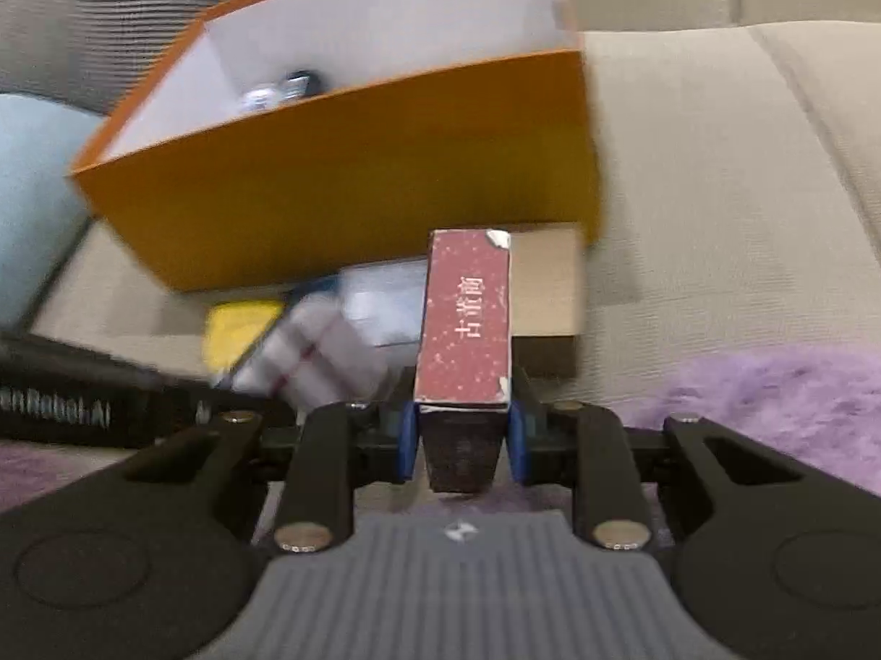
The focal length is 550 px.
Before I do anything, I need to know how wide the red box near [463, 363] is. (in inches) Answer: 0.8 inches
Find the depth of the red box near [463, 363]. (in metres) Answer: 0.112 metres
